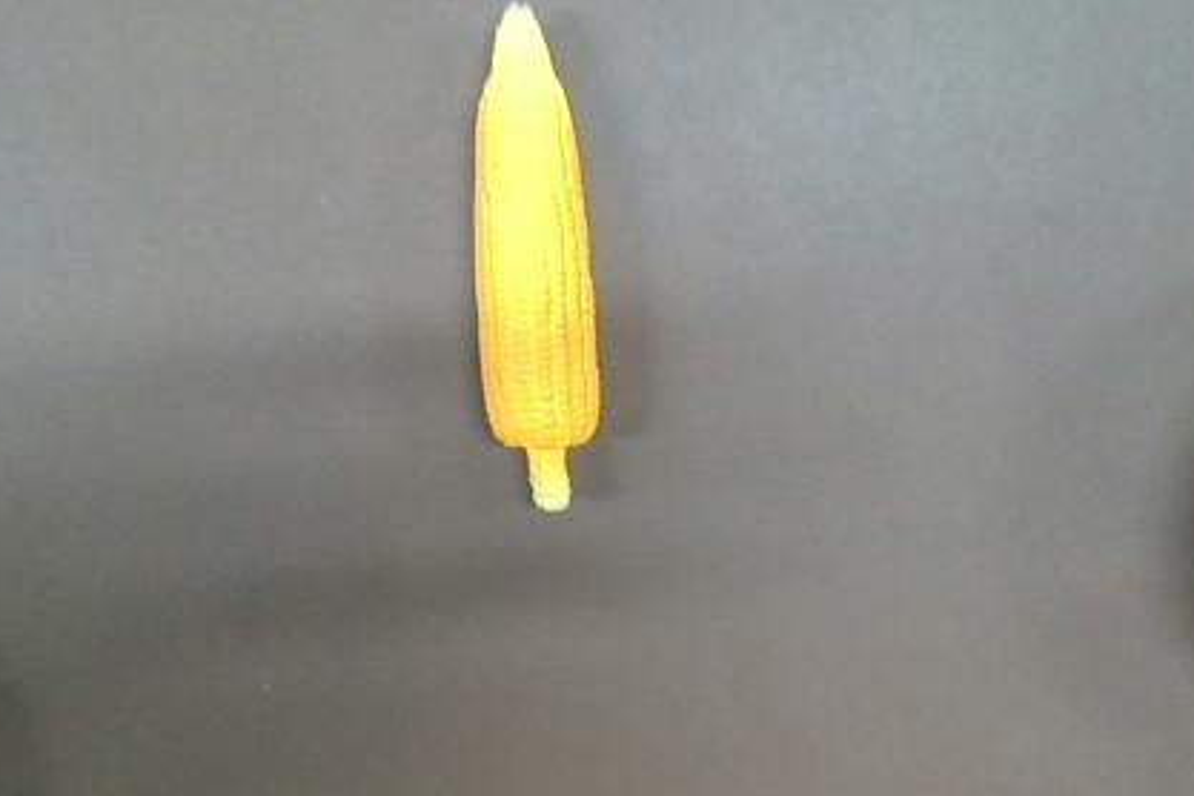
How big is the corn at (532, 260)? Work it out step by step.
Real span ≈ 21.2 cm
Endpoints: (516, 3), (548, 509)
Span in the image = √((548 − 516)² + (509 − 3)²) = 507 px
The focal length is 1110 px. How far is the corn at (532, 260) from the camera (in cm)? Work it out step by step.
Distance from the camera = focal length × real span / span in the image = 1110 × 21.2 / 507 = 46.4 cm
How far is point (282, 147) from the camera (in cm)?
47.9
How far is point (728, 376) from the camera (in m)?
0.507
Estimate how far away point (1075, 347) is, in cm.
50.0
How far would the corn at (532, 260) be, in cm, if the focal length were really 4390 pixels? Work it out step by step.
Distance from the camera = focal length × real span / span in the image = 4390 × 21.2 / 507 = 183.6 cm
